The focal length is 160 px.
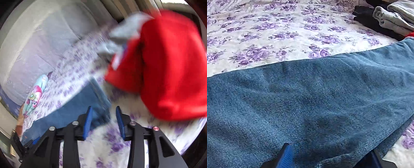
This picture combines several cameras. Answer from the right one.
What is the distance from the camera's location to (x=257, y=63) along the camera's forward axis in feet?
0.772

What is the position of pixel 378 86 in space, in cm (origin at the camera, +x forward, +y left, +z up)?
(16.4, -7.3, -0.2)

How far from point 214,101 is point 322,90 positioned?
0.344 feet

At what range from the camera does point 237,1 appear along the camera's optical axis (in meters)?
0.557

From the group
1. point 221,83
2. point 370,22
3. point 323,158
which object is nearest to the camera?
point 323,158

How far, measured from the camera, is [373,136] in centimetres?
10.7

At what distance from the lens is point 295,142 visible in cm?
11.5

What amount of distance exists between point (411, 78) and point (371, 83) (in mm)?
71

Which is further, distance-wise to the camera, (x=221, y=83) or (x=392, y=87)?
(x=392, y=87)

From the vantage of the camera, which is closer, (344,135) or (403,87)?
(344,135)

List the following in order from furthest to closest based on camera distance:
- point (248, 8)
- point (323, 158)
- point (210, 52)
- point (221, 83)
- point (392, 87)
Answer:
point (248, 8) > point (210, 52) > point (392, 87) > point (221, 83) > point (323, 158)

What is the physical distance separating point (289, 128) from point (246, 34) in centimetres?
30.0

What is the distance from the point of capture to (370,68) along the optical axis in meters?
0.180

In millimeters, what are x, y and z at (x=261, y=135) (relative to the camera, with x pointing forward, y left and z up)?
(116, 38, -38)

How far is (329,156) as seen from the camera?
0.334ft

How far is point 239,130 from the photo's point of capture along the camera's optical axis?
0.116 meters

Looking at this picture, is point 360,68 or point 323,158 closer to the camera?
point 323,158

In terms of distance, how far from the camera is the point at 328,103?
0.142 meters

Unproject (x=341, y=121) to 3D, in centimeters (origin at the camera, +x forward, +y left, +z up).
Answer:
(12.6, -2.5, -3.0)

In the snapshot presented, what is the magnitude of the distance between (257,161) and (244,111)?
1.81 inches

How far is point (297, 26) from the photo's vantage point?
396mm

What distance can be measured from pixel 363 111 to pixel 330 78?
5.0 centimetres

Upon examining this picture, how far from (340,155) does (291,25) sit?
14.74 inches
